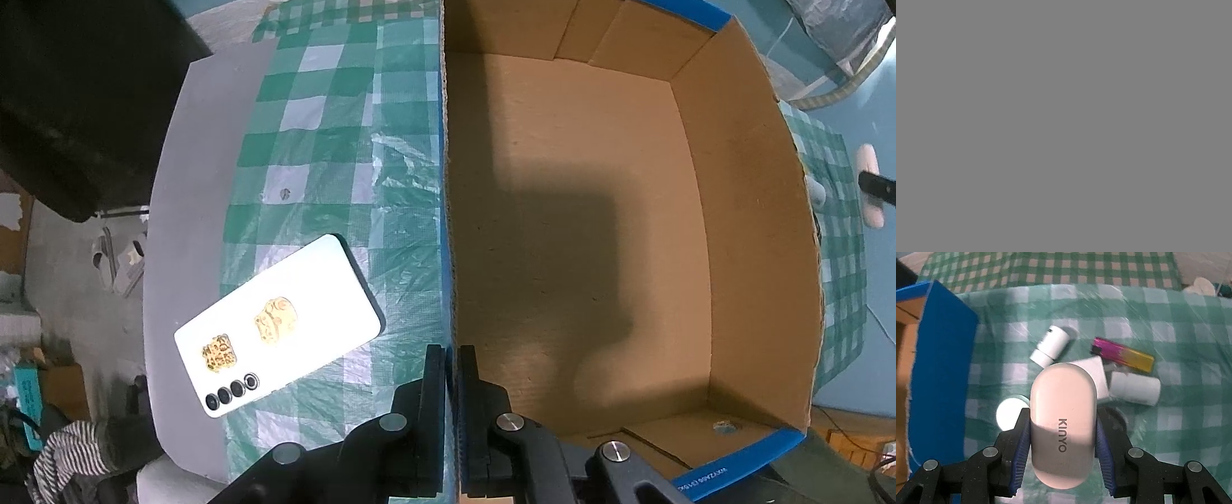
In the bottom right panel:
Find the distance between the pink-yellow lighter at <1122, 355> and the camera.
approximately 10 in
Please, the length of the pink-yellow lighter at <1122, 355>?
approximately 3 in
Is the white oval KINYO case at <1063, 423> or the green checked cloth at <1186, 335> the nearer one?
the white oval KINYO case
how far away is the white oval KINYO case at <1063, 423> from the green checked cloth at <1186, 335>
approximately 9 in
